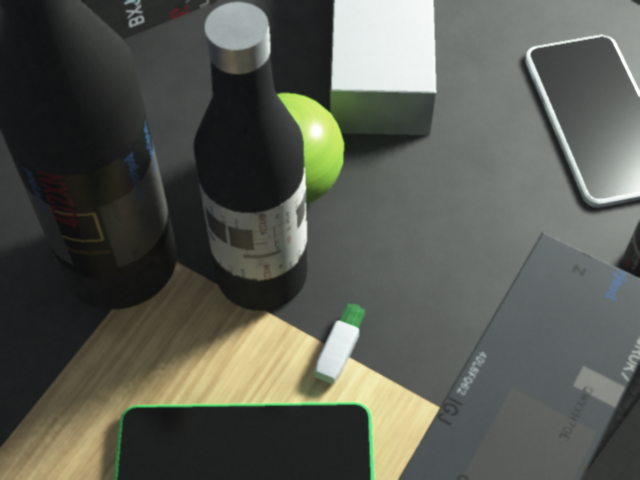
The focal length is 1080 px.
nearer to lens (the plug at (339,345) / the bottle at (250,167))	the bottle
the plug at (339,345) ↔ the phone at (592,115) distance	10.1 inches
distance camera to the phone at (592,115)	30.0 inches
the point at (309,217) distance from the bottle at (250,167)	6.7 inches
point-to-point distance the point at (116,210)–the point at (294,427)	6.5 inches
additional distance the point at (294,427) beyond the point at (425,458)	8.9 inches
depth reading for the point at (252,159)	22.0 inches
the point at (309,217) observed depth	28.7 inches
